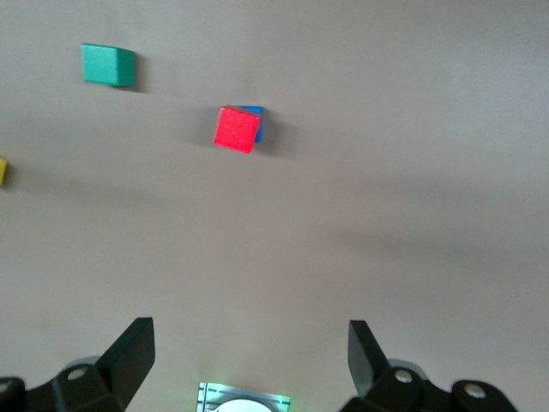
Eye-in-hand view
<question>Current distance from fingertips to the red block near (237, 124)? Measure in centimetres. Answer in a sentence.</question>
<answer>The straight-line distance between the gripper tips and the red block near (237, 124) is 31.0cm.</answer>
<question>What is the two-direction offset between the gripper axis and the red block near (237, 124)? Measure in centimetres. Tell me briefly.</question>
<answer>You'd move 3.7cm to the left and 13.5cm up.</answer>
